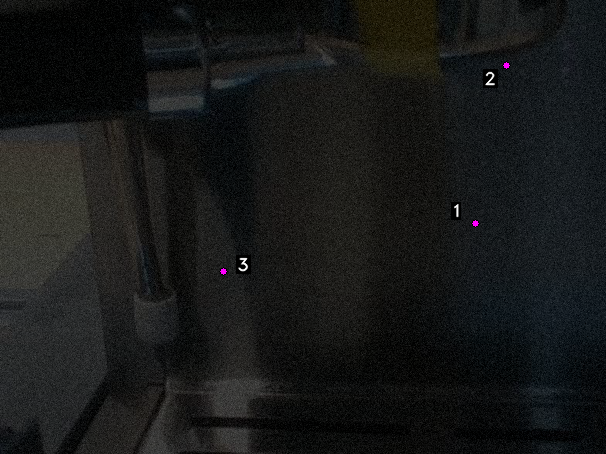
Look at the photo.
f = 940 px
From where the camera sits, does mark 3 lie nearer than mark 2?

No.

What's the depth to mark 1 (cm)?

26.4cm.

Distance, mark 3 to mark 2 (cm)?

10.3cm.

